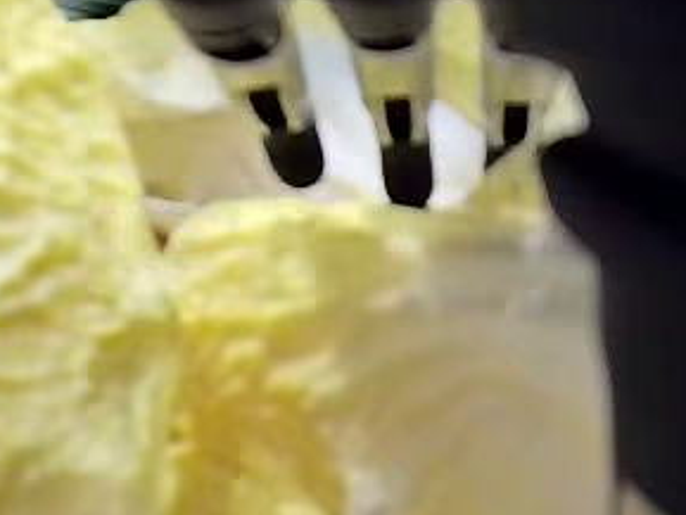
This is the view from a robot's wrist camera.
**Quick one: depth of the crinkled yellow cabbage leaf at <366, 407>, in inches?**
6.6 in

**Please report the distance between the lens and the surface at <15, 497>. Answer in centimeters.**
13.2 cm

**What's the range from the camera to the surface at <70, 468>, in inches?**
5.4 in

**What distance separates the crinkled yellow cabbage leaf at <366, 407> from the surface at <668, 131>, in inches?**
4.7 in

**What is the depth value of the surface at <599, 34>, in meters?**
0.061 m

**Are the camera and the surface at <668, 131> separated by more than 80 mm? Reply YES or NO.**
NO

